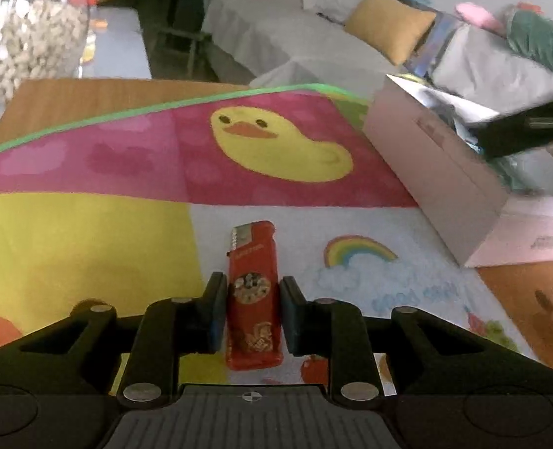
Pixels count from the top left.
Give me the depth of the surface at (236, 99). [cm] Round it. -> 35 centimeters
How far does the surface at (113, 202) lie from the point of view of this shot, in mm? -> 189 millimeters
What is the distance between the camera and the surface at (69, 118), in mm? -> 259 millimeters
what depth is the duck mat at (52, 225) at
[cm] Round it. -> 16 centimeters
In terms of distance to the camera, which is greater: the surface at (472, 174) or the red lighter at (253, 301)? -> the surface at (472, 174)
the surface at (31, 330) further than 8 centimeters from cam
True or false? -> true
